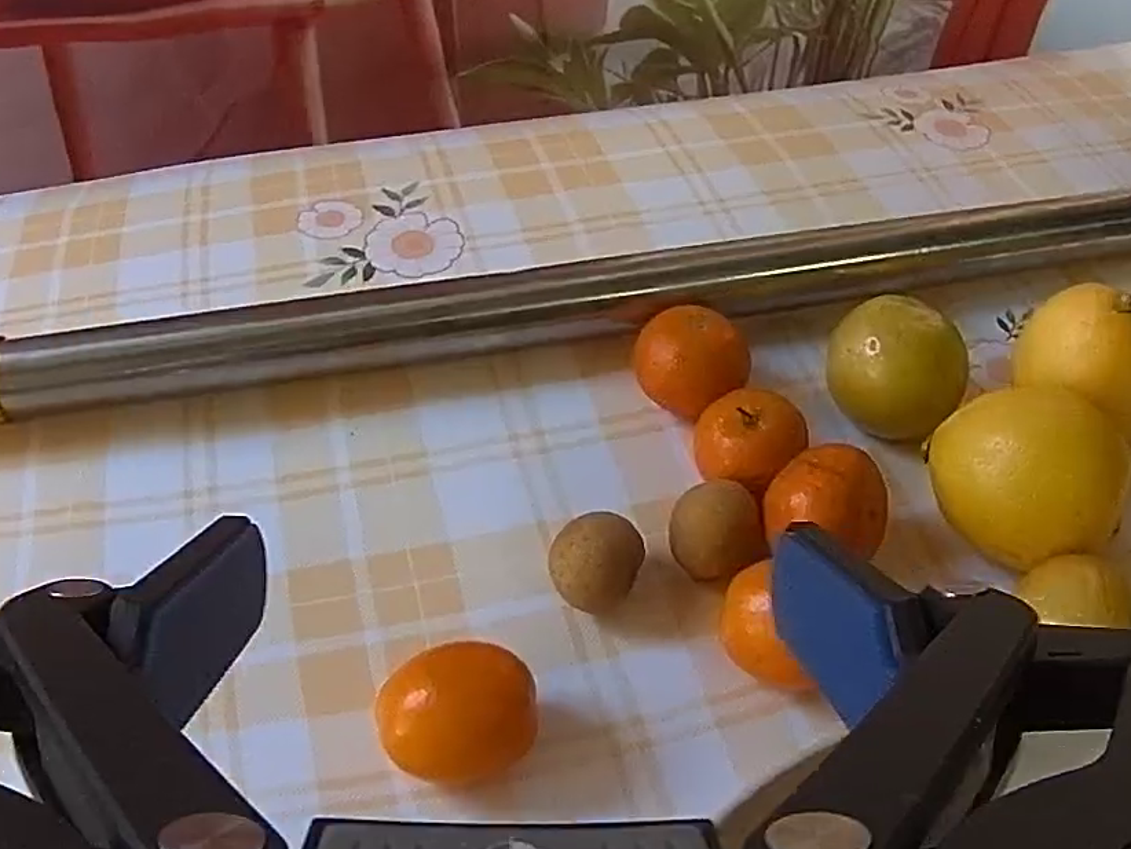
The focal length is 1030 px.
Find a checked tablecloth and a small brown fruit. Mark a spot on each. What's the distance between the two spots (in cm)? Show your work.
Checked tablecloth: at (204, 464), depth: about 31.6 cm
Small brown fruit: at (596, 560), depth: about 27.0 cm
Gap across the image: about 12.2 cm
Depth gap = 31.6 - 27.0 = 4.6 cm
Total distance = sqrt(gap across the image^2 + depth gap^2) = sqrt(12.2^2 + 4.6^2) = 13.0 cm
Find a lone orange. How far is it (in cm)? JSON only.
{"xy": [454, 707], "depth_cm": 22.5}
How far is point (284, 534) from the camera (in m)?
0.297
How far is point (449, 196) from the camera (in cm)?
42.7
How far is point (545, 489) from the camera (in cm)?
31.0
